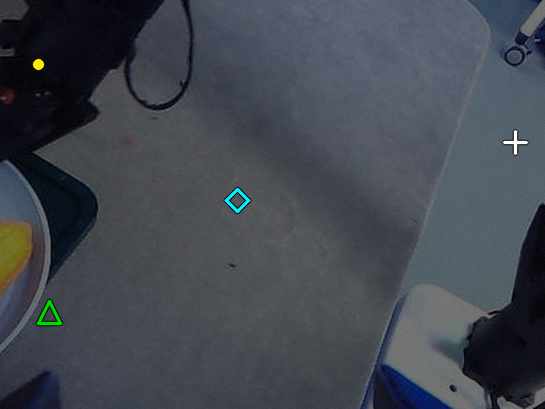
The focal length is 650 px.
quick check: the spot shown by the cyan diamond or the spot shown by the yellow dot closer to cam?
The spot shown by the yellow dot.
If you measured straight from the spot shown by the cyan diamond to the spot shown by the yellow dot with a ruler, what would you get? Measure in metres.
0.202 meters.
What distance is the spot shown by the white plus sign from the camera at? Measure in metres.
2.163 meters.
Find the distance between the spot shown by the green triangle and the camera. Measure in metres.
0.429 meters.
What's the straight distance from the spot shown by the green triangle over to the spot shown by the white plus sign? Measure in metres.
1.978 meters.
